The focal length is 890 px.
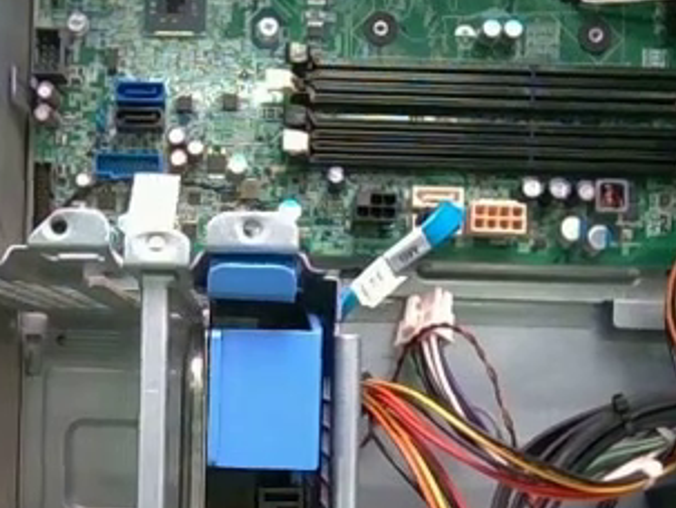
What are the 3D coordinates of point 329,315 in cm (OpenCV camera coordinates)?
(-0.2, 1.2, 17.5)

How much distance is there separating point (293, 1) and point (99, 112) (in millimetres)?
78

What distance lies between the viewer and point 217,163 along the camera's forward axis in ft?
1.012

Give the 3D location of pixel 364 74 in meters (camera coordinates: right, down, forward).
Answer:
(0.008, -0.060, 0.315)

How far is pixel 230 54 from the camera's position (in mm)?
316

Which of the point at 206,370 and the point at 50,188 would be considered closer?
the point at 206,370

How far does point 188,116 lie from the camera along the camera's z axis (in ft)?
1.021

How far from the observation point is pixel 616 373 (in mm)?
328

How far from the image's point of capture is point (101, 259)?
0.171 metres

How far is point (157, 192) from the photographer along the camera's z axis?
24.9 cm

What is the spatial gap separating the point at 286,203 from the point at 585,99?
10.9cm

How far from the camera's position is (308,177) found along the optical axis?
312 millimetres

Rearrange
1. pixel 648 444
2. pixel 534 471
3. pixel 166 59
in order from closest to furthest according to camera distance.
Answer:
1. pixel 534 471
2. pixel 648 444
3. pixel 166 59

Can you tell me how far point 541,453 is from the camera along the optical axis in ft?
0.903

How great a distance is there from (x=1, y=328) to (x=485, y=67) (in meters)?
0.186

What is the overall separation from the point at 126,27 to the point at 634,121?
17.9 cm

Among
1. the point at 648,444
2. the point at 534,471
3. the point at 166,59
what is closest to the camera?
the point at 534,471

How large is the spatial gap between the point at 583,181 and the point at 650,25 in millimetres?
65

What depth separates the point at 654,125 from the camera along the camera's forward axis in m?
0.324

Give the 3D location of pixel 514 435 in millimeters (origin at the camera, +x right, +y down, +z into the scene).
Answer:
(62, 64, 313)

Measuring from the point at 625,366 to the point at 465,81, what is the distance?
4.62 inches

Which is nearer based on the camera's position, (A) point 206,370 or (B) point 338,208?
(A) point 206,370

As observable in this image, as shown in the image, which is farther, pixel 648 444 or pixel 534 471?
pixel 648 444
